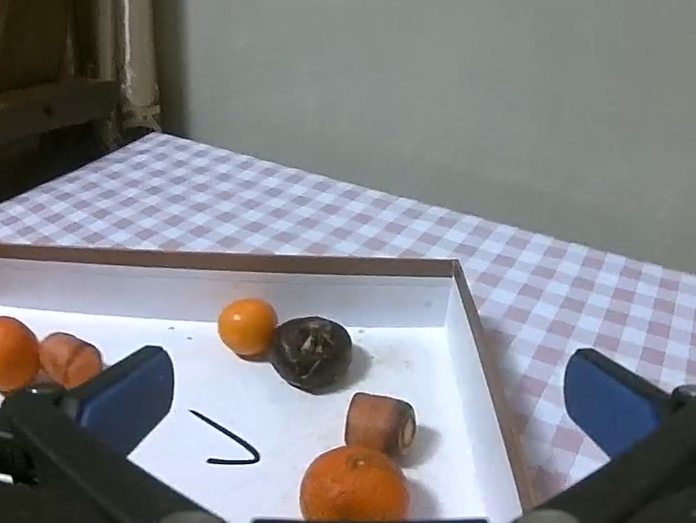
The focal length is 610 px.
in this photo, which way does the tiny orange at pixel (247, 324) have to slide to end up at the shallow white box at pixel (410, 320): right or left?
right
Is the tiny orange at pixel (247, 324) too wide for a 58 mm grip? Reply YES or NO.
NO
